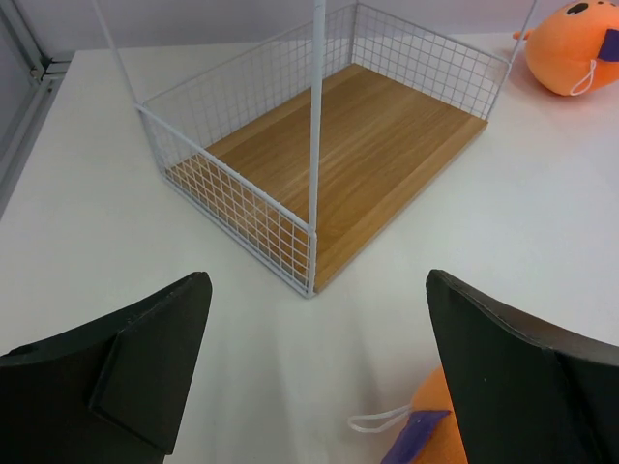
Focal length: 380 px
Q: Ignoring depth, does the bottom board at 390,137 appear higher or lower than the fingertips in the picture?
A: higher
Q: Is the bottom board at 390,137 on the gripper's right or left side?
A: right
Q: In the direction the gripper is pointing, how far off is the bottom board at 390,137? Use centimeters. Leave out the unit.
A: 25.1
